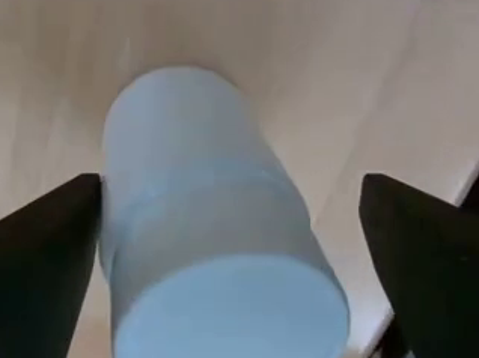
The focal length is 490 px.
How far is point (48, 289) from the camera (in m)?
0.079
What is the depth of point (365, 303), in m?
0.174
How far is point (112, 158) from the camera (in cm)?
11.0
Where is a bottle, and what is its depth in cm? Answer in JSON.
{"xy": [204, 211], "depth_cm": 7.9}
